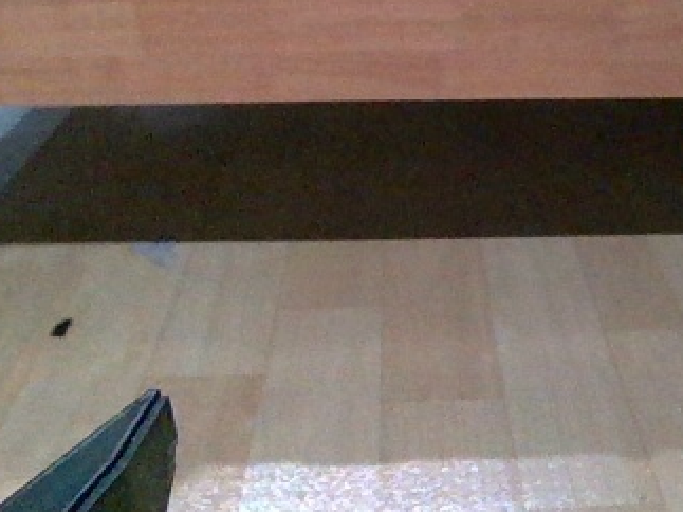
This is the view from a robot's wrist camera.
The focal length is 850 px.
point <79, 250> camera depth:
1191 millimeters
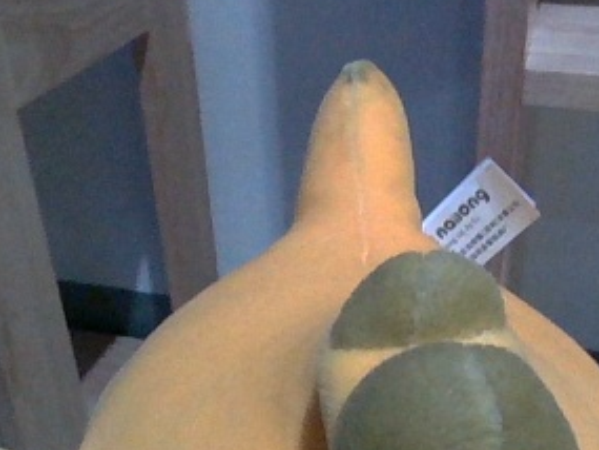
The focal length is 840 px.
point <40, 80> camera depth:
509 millimeters
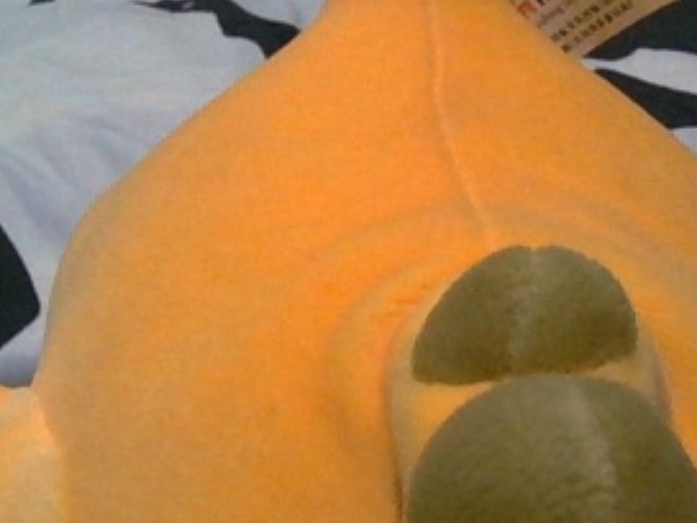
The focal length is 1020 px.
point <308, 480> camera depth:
105 millimeters
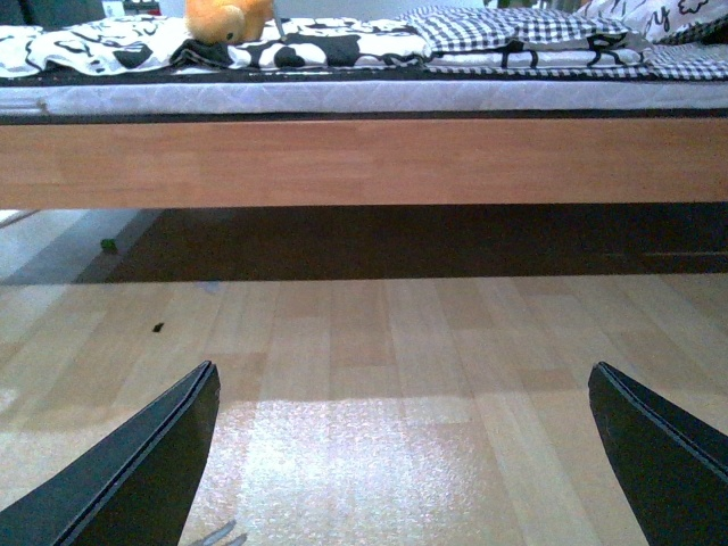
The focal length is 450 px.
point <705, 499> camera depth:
72 millimeters
